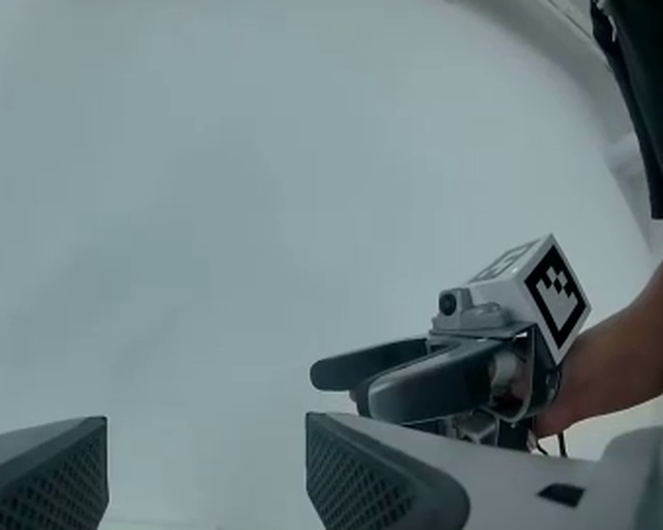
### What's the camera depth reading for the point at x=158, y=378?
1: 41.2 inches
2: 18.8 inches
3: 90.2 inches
2

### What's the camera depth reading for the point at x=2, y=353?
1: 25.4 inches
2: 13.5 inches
2

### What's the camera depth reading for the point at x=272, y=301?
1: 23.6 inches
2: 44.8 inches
1

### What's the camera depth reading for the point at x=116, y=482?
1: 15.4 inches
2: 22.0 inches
1

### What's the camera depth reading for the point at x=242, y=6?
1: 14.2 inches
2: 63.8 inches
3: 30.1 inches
3

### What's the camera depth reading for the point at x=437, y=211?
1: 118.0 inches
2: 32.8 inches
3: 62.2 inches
2

